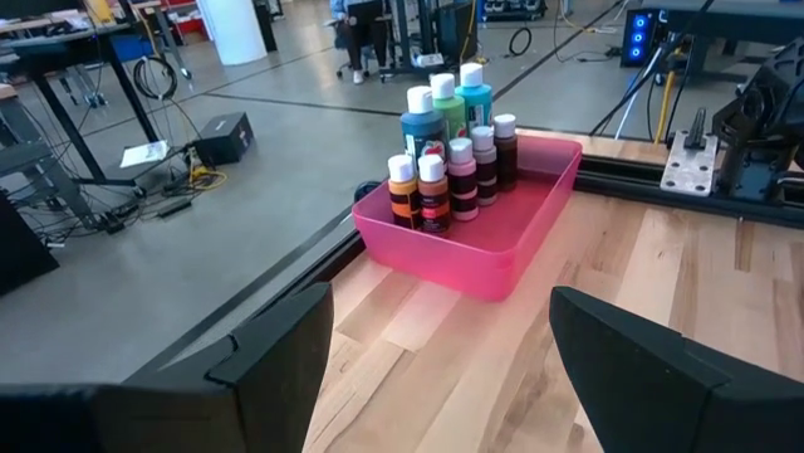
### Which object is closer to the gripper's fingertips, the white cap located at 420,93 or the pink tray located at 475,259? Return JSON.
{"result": "pink tray"}

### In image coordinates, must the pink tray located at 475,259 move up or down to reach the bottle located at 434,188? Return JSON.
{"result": "up"}

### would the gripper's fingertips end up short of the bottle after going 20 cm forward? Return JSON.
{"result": true}

